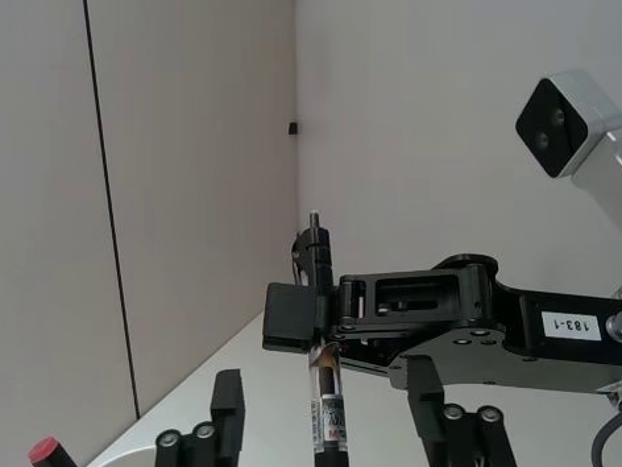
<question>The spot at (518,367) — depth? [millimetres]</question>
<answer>The camera is 188 mm from the spot at (518,367).</answer>
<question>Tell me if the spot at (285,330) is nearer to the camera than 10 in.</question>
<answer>Yes</answer>
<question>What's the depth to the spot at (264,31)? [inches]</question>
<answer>Estimated at 27.0 in.</answer>
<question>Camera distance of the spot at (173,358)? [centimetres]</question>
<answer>Roughly 57.6 cm.</answer>
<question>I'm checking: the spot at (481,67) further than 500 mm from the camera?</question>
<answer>Yes</answer>
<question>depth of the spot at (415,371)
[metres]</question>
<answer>The depth is 0.157 m.</answer>
